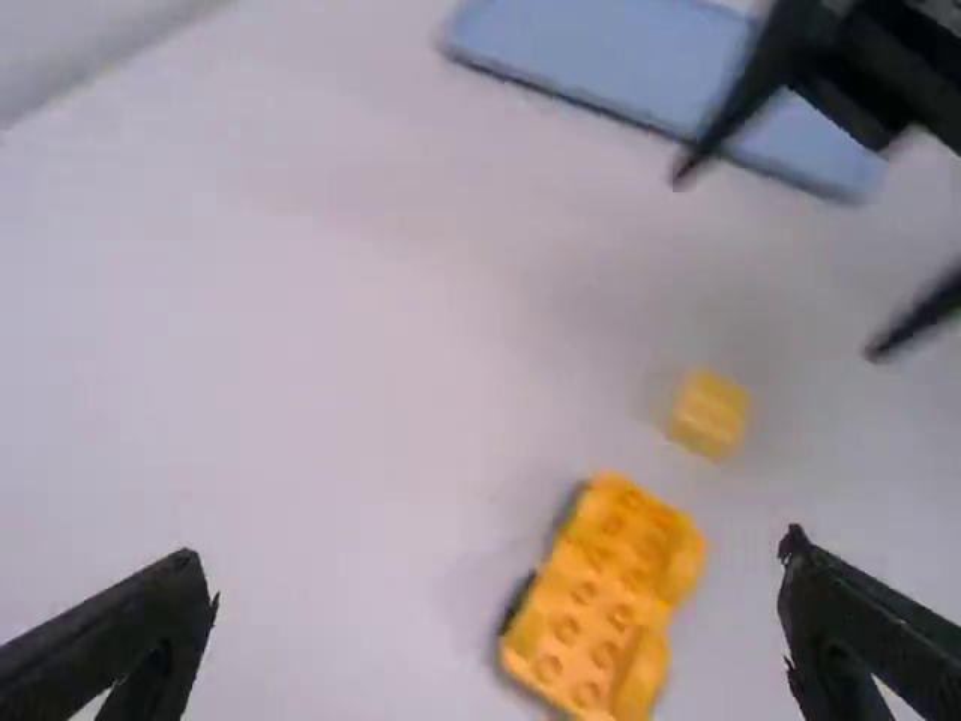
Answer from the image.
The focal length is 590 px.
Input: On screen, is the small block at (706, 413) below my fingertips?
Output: No.
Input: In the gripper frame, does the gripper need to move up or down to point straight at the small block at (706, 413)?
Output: Down.
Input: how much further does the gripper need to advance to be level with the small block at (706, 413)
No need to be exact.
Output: 19 cm.
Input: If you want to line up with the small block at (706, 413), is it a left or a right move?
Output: Right.
